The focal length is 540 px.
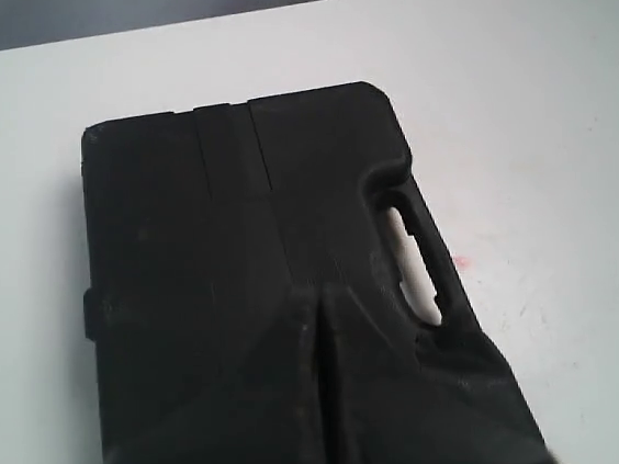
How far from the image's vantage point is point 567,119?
1.446 feet

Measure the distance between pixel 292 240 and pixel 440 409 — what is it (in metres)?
0.247

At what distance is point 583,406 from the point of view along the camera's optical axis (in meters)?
0.341

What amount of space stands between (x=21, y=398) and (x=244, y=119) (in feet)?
0.699

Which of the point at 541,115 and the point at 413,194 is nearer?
the point at 413,194

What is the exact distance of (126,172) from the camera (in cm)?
32.7

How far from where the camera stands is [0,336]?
1.111 feet

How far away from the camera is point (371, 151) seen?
352 mm

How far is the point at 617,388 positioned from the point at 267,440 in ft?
1.170

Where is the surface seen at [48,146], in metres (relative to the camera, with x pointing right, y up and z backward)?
(-0.192, 0.063, -0.400)

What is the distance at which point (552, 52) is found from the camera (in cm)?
47.6

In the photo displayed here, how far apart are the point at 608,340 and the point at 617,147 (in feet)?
0.536

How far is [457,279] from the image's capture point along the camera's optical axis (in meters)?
0.332

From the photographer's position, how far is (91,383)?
1.083ft

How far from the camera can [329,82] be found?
0.446m

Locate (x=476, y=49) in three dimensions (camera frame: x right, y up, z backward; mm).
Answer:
(149, 162, -472)

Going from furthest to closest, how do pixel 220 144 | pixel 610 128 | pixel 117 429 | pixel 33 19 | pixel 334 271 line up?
pixel 33 19 → pixel 610 128 → pixel 220 144 → pixel 334 271 → pixel 117 429

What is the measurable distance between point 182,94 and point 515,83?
0.915 feet

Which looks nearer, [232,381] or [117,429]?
[232,381]

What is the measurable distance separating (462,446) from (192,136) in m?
0.311

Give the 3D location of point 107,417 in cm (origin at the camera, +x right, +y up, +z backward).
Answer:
(-9.7, -8.9, -26.8)

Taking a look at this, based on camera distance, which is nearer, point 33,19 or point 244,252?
point 244,252

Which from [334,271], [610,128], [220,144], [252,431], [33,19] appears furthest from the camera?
[33,19]
